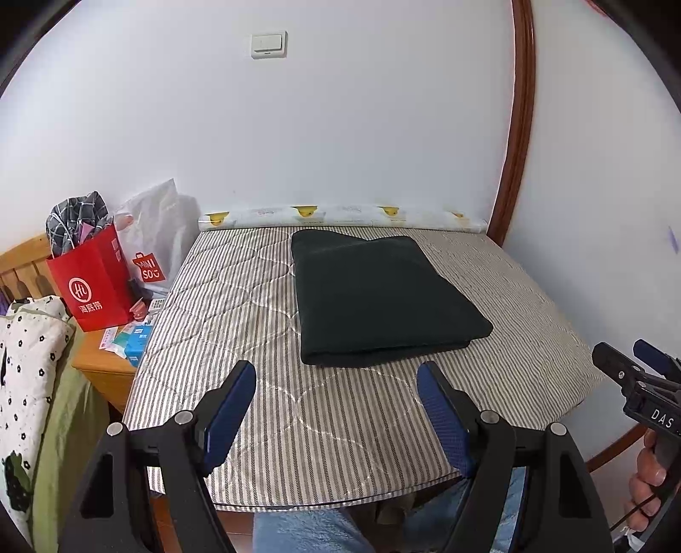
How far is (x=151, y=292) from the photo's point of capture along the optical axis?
625 mm

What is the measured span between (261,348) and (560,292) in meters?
0.836

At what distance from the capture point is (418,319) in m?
0.338

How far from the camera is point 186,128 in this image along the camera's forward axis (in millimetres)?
497

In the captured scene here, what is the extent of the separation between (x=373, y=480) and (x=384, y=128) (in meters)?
0.756

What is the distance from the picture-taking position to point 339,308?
1.097 feet

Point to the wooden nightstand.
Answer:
[102,370]

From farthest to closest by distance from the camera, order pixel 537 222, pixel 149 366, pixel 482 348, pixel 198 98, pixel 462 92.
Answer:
pixel 537 222 > pixel 462 92 > pixel 198 98 > pixel 482 348 > pixel 149 366

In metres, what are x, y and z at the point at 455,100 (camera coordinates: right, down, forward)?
(0.348, -0.571, 0.549)

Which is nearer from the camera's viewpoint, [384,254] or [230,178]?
[384,254]

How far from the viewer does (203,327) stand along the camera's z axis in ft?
1.256

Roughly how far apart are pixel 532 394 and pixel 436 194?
65.2 cm

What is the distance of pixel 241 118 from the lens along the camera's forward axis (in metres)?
0.520

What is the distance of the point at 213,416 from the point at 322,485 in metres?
0.218

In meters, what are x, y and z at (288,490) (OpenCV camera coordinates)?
(-0.049, 0.199, 0.207)

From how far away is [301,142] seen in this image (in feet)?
1.951

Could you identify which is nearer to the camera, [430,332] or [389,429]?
[389,429]

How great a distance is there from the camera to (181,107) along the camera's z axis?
0.454 metres

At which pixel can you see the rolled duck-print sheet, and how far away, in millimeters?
(341, 216), 686 millimeters
